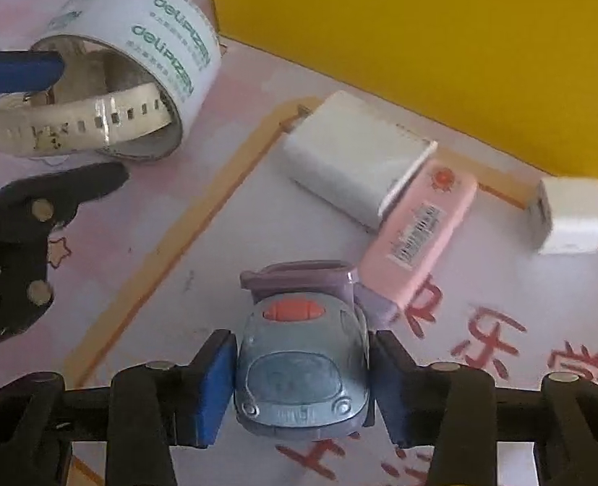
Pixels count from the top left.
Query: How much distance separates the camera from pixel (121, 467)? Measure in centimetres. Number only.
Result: 6.5
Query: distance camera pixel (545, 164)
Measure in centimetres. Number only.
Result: 23.1
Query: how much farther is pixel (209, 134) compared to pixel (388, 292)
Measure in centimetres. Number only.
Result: 6.3
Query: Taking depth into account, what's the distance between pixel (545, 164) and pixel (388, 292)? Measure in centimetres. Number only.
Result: 10.4
